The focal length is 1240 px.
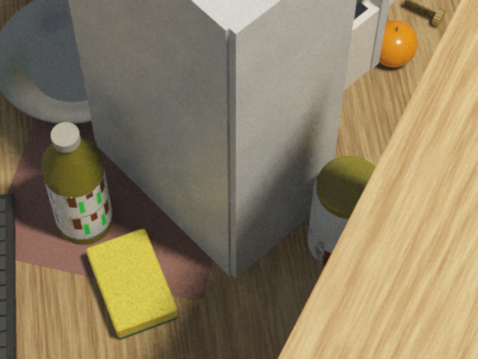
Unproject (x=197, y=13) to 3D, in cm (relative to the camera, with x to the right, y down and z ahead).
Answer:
(-3.5, -14.0, 105.0)

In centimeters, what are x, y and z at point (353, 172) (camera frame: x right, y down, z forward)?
(12.5, -0.8, 135.6)

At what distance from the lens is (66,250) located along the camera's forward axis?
57.76 inches

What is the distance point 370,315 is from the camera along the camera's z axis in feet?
2.563

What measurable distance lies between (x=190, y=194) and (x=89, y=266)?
17.2cm

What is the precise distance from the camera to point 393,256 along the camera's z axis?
31.53 inches

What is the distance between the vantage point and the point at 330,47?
118.8cm

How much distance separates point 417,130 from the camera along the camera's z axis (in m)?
0.847

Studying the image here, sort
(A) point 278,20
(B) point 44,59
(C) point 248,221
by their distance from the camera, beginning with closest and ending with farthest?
(A) point 278,20 < (C) point 248,221 < (B) point 44,59

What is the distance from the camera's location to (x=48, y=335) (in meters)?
1.416

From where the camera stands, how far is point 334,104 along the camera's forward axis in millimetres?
1299

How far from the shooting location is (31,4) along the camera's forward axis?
161.2 cm

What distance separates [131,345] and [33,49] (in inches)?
16.85

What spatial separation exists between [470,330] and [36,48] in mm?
958

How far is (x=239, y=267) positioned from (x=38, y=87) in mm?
363

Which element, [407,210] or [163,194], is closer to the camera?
[407,210]

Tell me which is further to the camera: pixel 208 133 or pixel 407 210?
pixel 208 133
